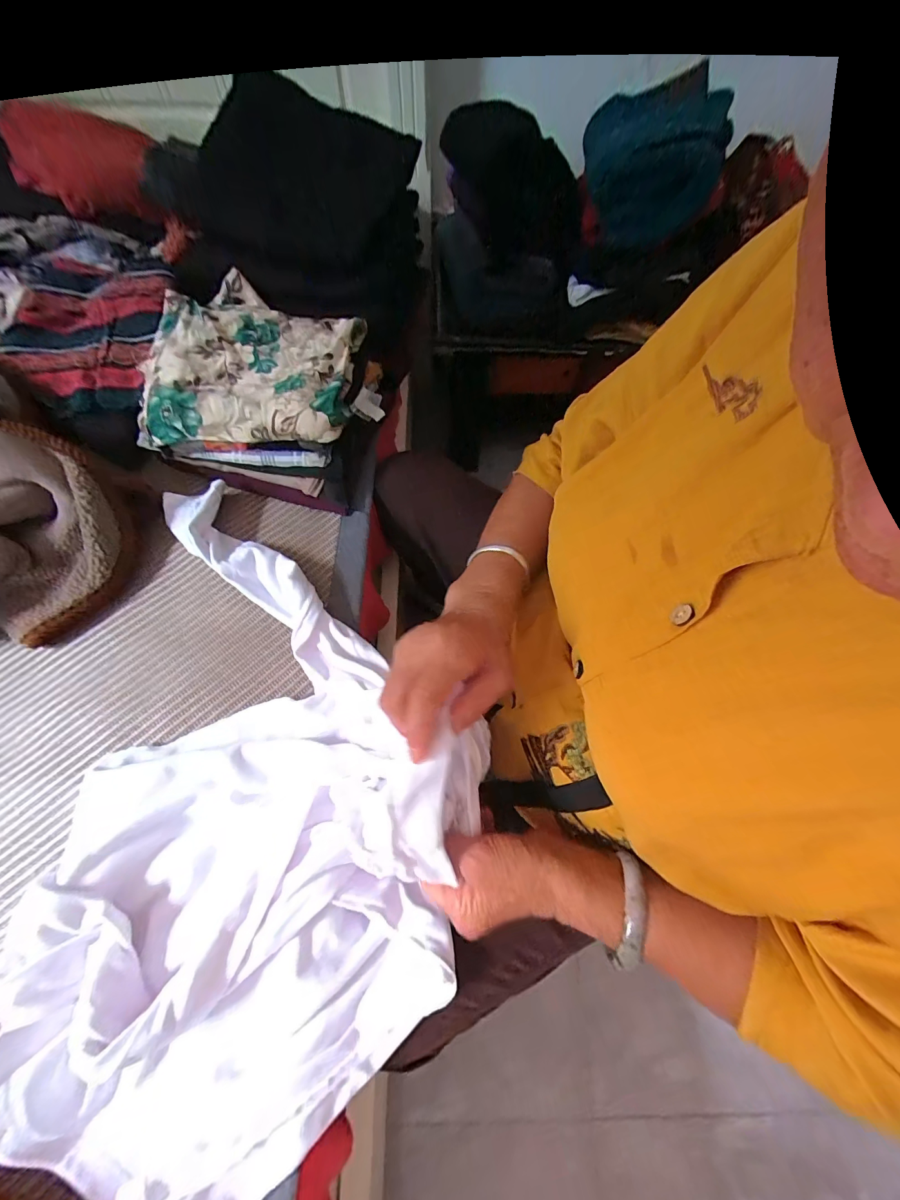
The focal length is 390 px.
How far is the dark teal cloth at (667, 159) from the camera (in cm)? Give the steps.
Edge pixels: (652, 91), (652, 246)
True size ≈ 21.3 cm
Size in pixels = 246 - 91 = 155 px
Distance from the camera = focal length · true size / size in pixels = 390 · 21.3 / 155 = 53.6 cm
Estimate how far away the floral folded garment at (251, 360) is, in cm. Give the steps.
Edge pixels: (144, 365), (355, 365)
True size ≈ 25.4 cm
Size in pixels = 355 - 144 = 211 px
Distance from the camera = focal length · true size / size in pixels = 390 · 25.4 / 211 = 46.9 cm
